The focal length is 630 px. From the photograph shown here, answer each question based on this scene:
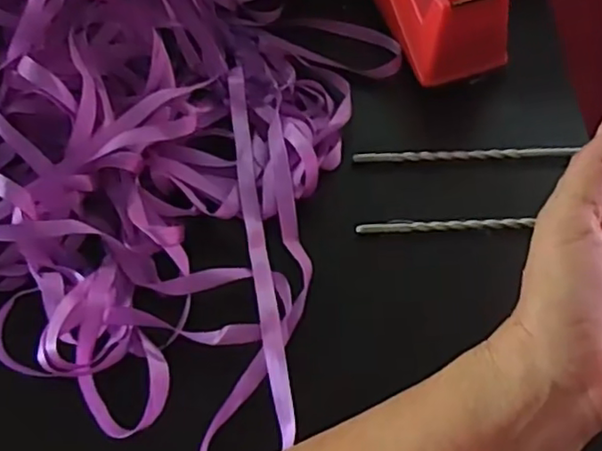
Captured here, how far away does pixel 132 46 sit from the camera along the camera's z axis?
41.9 centimetres

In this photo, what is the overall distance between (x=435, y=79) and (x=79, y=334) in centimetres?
25.7

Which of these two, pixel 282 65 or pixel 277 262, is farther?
pixel 282 65

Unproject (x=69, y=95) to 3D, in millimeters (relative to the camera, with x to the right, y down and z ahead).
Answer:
(-130, -73, 356)

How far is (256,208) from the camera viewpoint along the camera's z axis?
1.182 ft

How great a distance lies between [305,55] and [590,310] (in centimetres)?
26.9

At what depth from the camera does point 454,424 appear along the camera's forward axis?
242mm

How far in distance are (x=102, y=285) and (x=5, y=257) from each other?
0.06 m

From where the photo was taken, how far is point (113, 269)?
1.140ft

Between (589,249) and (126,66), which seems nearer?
(589,249)

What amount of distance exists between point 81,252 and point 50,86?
9.5cm

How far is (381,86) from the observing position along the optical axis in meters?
0.44

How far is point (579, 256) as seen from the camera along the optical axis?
24.6cm

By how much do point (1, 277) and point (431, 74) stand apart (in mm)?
279

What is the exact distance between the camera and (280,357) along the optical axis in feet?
1.02

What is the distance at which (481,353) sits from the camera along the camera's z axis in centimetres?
25.6

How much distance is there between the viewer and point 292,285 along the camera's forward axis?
13.34 inches

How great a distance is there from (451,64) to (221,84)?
0.15 metres

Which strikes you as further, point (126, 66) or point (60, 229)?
point (126, 66)

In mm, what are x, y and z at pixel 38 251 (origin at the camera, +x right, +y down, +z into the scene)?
(-140, 13, 344)

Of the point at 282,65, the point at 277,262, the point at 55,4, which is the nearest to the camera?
the point at 277,262

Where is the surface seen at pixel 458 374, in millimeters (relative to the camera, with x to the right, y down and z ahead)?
(63, 59, 253)

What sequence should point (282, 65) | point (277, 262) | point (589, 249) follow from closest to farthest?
point (589, 249) < point (277, 262) < point (282, 65)
